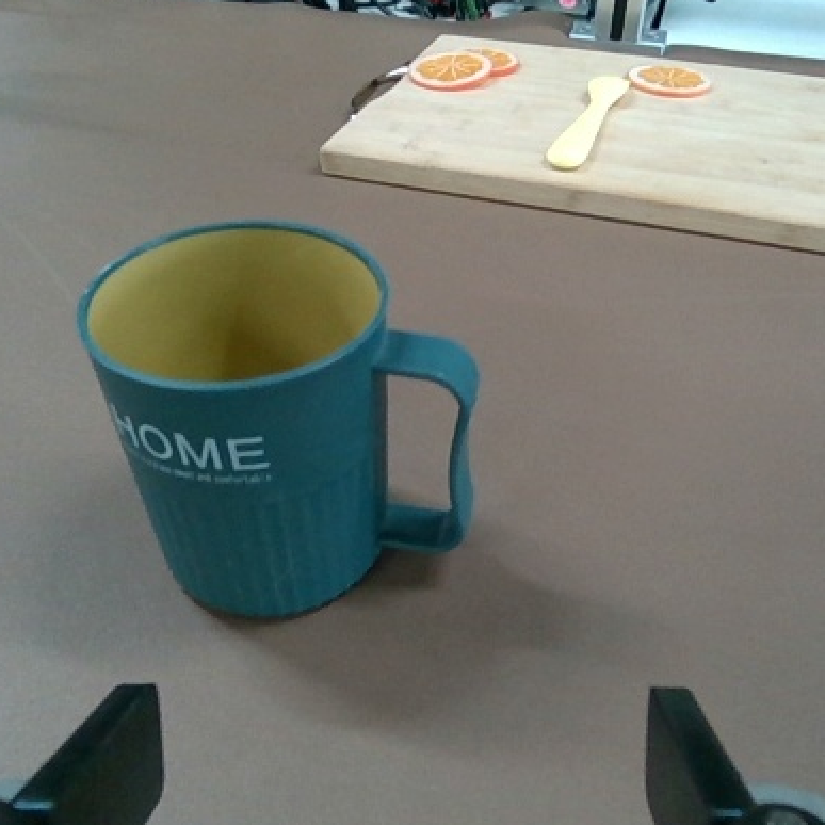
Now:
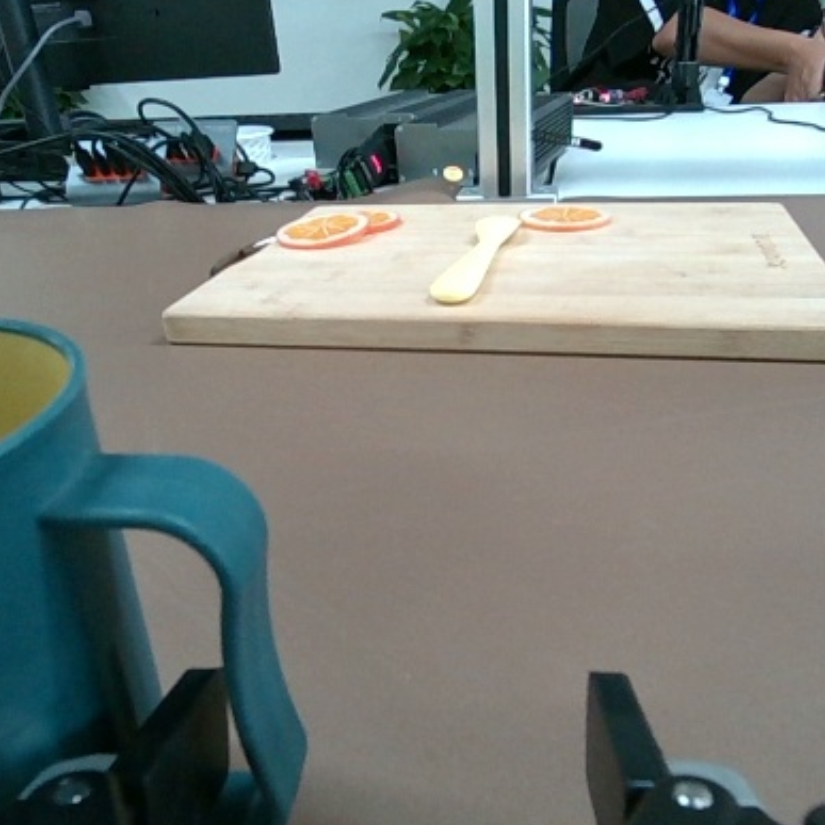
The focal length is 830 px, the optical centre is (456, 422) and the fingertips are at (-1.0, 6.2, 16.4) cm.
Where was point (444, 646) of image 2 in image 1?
[547, 451]
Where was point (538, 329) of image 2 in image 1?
[633, 203]
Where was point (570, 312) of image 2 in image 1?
[662, 190]
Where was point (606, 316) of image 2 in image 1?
[692, 198]
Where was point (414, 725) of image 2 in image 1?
[526, 497]
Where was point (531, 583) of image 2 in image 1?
[610, 416]
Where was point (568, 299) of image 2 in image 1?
[662, 176]
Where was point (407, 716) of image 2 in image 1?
[522, 490]
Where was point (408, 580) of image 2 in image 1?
[521, 401]
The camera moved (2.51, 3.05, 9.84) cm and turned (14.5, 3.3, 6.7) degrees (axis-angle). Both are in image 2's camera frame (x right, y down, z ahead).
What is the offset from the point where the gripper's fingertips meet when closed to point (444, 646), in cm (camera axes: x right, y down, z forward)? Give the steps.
Same point in image 1: (547, 451)
Lens distortion: small
With the camera's turn undone = (547, 451) rotated by (-14.5, -3.3, -6.7) degrees = (517, 658)
Disparity in x = 517 - 444 = 73 px
Pixels from centre = 517 - 456 = 61 px
Depth = (focal length * move right - pixels from centre * move ahead) / disparity = (830 * 2.51 - 61 * 9.84) / 73 = (2083.3 - 600.24) / 73 = 1483.06 / 73 = 20.3 cm
Right of the camera = (x - centre x) * depth / focal length = (444 - 456) * 20.3 / 830 = -0.3 cm
Down from the camera = (y - centre y) * depth / focal length = (646 - 422) * 20.3 / 830 = 5.5 cm
From the fingertips = (right, down, depth) - fingertips = (-0.3, 5.5, 20.3) - (-1.0, 6.2, 16.4) = (0.7, -0.7, 3.9) cm
Is that point where the fingertips would close? no
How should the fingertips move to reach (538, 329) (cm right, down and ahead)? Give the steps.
Same point in image 1: (633, 203)
Lens distortion: small
With the camera's turn undone = (633, 203) rotated by (-14.5, -3.3, -6.7) degrees = (565, 403)
Disparity in y = 403 - 329 = 74 px
Pixels from centre = 403 - 422 = -19 px
Depth = (focal length * move down - pixels from centre * move ahead) / disparity = (830 * 3.05 - (-19) * 9.84) / 74 = (2531.5 - (-186.96)) / 74 = 2718.46 / 74 = 36.7 cm
Right of the camera = (x - centre x) * depth / focal length = (538 - 456) * 36.7 / 830 = 3.6 cm
Down from the camera = (y - centre y) * depth / focal length = (329 - 422) * 36.7 / 830 = -4.1 cm
From the fingertips = (right, down, depth) - fingertips = (3.6, -4.1, 36.7) - (-1.0, 6.2, 16.4) = (4.6, -10.3, 20.3) cm
Is that point where the fingertips would close? no
